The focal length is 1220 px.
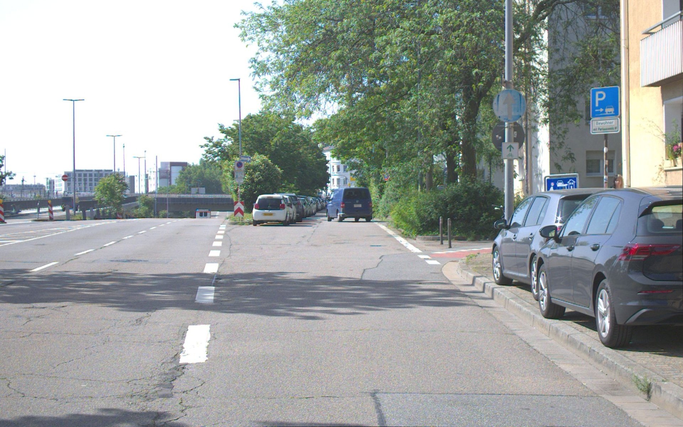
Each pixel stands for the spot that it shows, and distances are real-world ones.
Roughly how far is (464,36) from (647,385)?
117ft

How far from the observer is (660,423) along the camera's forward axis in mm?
8338

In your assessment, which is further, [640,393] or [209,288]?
[209,288]

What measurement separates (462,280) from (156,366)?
10413 millimetres

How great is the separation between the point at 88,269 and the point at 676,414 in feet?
53.0

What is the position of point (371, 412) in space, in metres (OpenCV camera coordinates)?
(0.23, 1.41, 8.52)

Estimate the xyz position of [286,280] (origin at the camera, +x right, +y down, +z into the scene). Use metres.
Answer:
(-0.88, 1.19, 20.55)

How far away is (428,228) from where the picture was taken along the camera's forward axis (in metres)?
40.0

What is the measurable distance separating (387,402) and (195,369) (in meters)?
2.33

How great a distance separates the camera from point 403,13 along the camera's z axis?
38900mm

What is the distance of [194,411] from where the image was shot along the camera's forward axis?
8564 millimetres

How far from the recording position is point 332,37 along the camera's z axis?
41.6 metres

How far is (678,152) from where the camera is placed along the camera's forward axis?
81.9 feet

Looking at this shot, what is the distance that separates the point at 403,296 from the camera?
17662 millimetres

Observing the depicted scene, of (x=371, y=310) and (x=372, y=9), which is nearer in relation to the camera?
(x=371, y=310)

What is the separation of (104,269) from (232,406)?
1468cm

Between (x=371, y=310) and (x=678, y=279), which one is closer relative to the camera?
(x=678, y=279)

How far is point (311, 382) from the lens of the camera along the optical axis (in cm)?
981

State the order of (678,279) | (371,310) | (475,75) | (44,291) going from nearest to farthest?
(678,279) < (371,310) < (44,291) < (475,75)

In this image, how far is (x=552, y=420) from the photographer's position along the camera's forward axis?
8320 millimetres

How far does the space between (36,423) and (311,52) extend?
32707 mm

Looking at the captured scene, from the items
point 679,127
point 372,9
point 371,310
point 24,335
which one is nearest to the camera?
point 24,335

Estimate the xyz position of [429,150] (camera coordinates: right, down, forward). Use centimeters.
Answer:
(357, -232, 4835)
